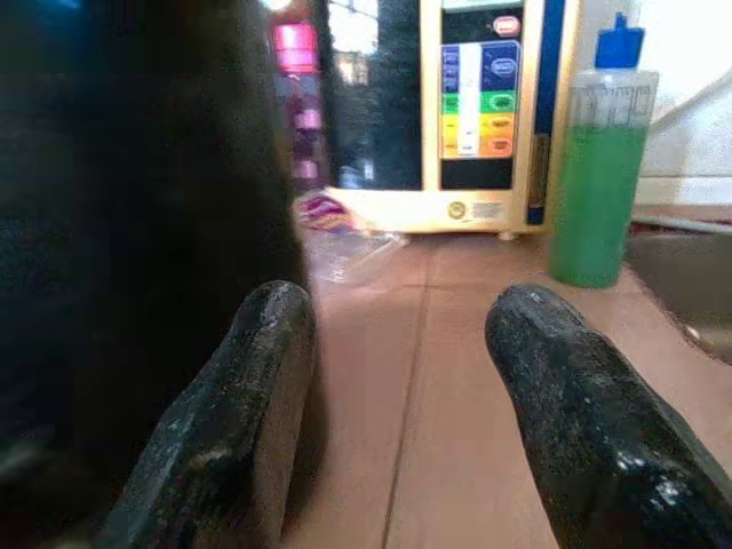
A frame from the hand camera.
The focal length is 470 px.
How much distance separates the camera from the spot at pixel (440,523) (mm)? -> Around 206 mm.
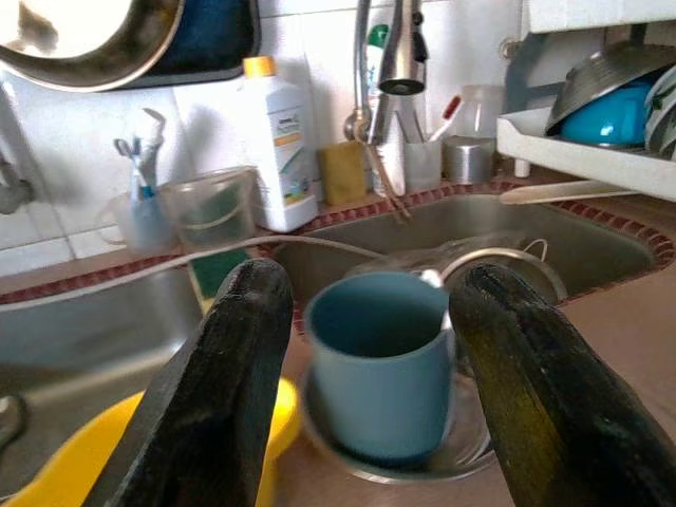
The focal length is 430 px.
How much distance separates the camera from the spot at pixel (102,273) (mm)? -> Around 559 mm.
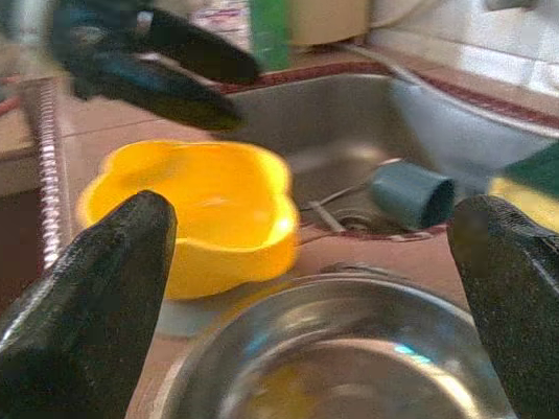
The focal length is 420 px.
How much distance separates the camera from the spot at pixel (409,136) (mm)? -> Around 642 mm.
